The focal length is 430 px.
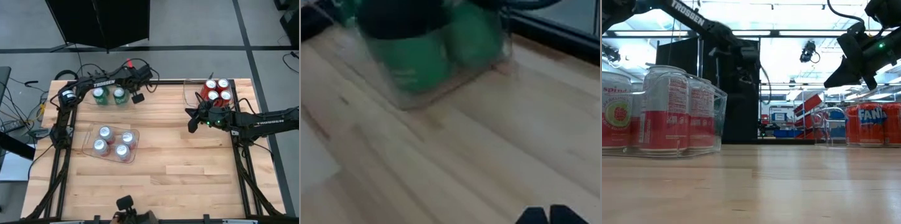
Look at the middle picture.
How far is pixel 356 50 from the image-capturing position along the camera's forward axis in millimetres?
585

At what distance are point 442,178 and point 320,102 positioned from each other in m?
0.213

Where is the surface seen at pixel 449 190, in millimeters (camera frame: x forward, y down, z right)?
(336, 62, 0)

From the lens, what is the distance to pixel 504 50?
478 millimetres

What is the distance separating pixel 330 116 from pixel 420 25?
0.206 m

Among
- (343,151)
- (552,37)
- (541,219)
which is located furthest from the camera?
(552,37)

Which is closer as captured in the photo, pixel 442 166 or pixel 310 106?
pixel 442 166

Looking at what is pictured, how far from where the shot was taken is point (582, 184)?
0.304 meters

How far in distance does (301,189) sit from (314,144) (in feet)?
0.198

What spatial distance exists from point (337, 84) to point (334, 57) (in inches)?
2.94

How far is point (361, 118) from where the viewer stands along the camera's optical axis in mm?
452

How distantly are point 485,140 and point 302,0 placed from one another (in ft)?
1.676

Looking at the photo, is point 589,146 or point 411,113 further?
point 411,113

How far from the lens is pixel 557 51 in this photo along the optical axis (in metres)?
0.458

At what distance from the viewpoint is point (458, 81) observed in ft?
1.477

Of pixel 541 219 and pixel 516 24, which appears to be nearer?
pixel 541 219

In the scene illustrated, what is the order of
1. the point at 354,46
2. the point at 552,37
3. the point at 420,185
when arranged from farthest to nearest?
1. the point at 354,46
2. the point at 552,37
3. the point at 420,185

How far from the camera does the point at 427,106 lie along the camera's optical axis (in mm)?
436

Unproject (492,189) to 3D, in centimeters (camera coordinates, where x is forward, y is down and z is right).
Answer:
(32.5, 6.0, 3.2)

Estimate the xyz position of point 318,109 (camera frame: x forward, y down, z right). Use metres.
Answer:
(0.488, -0.002, -0.143)

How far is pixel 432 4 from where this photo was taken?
31.2 centimetres

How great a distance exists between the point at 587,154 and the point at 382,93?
0.242 meters

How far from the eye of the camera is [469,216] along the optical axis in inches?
12.18
